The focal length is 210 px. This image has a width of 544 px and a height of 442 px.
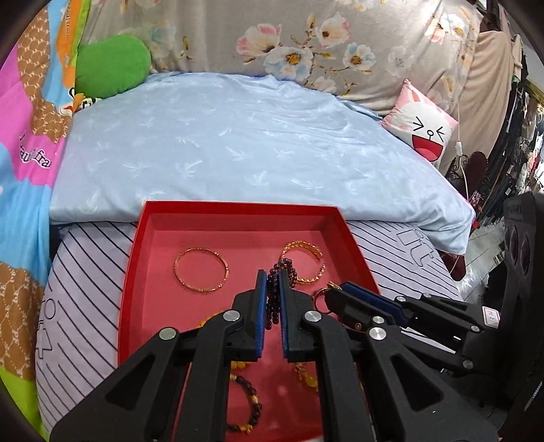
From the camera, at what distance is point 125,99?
443 millimetres

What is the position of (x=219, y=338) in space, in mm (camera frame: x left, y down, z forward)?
(19, 42, 65)

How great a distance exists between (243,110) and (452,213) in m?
0.66

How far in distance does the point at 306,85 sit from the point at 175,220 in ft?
3.15

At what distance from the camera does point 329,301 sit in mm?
137

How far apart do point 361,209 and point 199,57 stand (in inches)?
34.55

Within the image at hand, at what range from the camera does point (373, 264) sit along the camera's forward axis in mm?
277

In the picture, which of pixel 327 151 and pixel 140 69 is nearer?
pixel 327 151

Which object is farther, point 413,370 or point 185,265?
point 185,265

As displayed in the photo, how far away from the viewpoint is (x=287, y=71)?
788 millimetres

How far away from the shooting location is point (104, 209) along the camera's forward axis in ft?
0.65

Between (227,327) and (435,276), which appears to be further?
(435,276)

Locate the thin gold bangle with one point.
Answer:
(201,274)

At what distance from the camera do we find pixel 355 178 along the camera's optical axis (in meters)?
0.38

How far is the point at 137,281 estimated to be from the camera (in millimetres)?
165

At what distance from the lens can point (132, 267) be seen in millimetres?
156

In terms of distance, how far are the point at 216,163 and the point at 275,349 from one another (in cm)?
26.2

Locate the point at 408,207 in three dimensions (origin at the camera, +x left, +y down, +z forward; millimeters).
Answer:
(-282, -27, 368)
